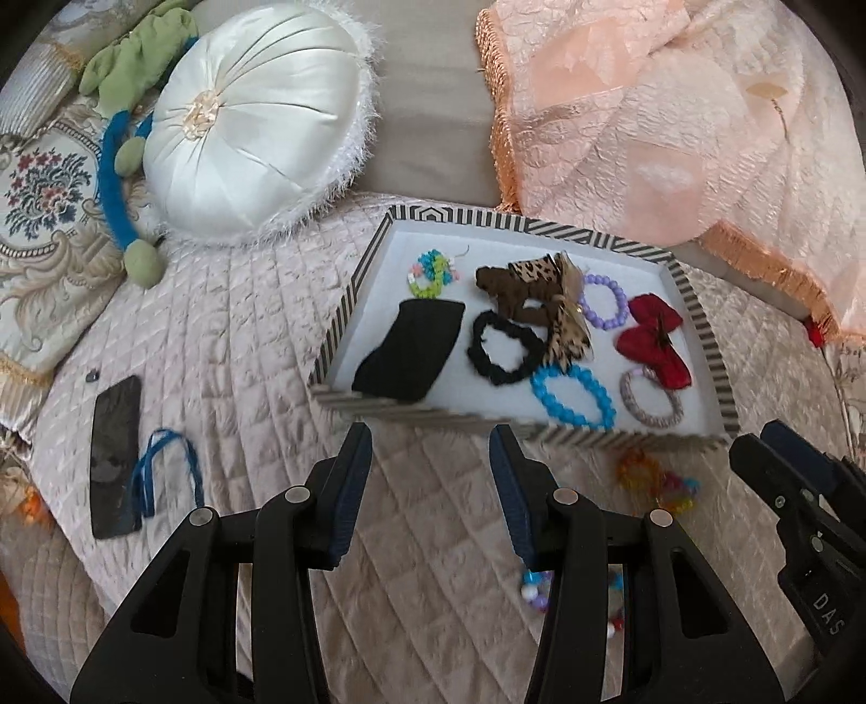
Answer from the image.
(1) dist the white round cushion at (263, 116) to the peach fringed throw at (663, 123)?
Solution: 460 mm
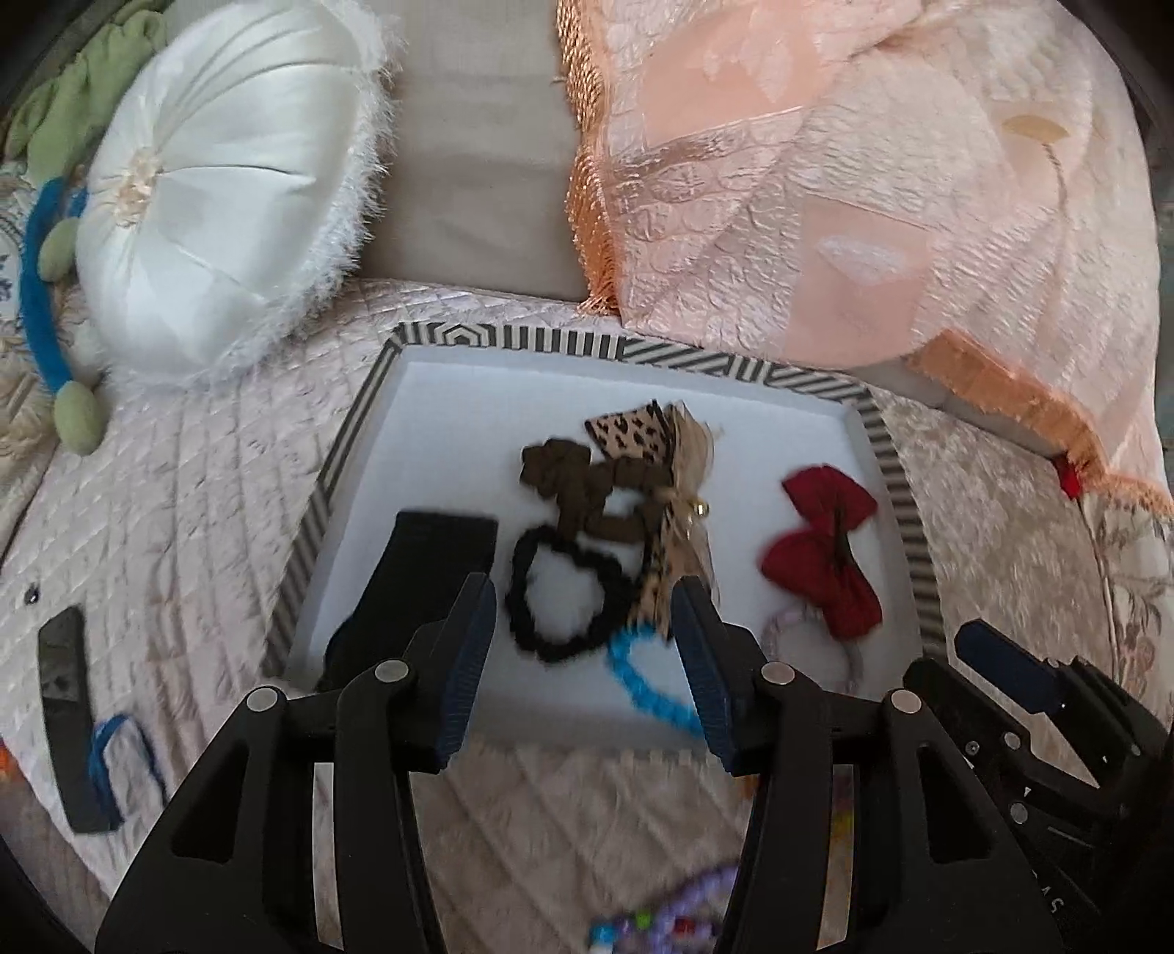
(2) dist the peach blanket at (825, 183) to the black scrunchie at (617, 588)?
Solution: 305 mm
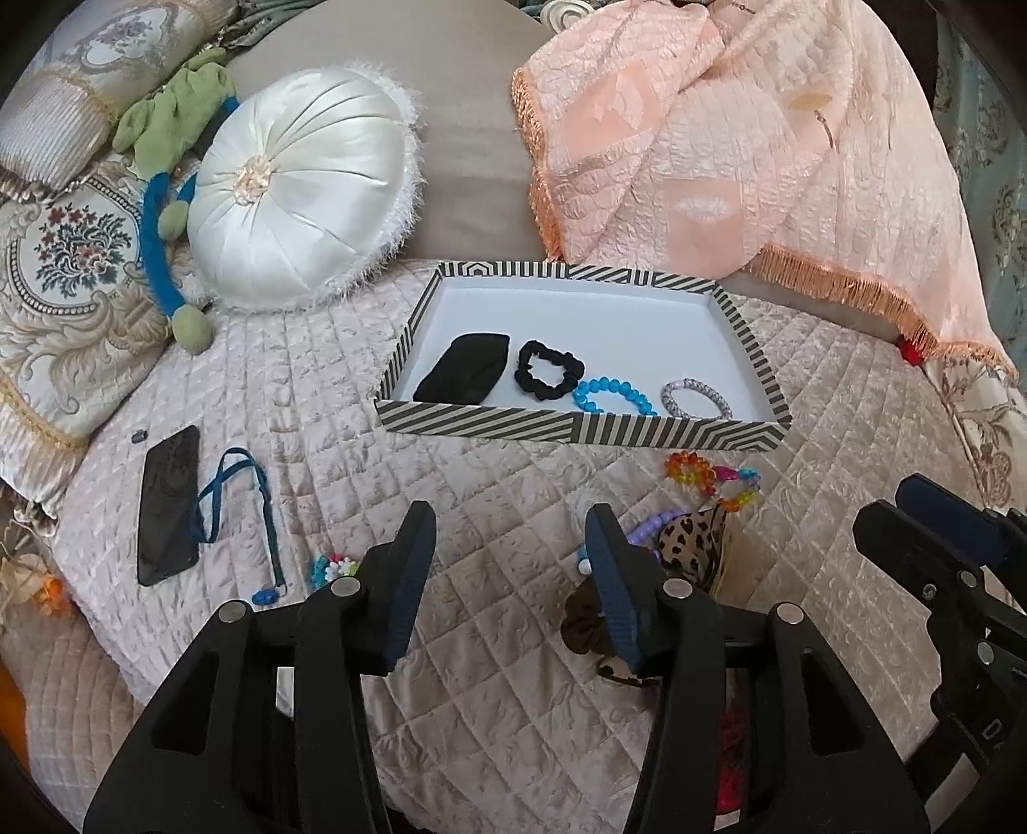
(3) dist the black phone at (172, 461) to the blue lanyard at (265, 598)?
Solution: 196 mm
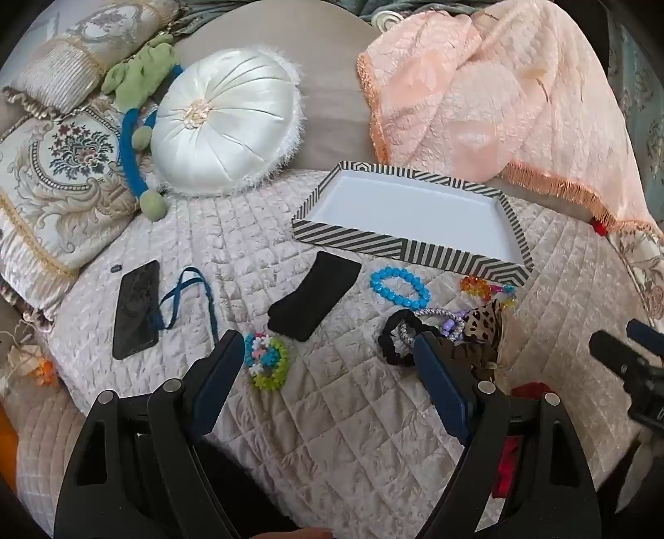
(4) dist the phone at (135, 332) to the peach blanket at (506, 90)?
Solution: 780 mm
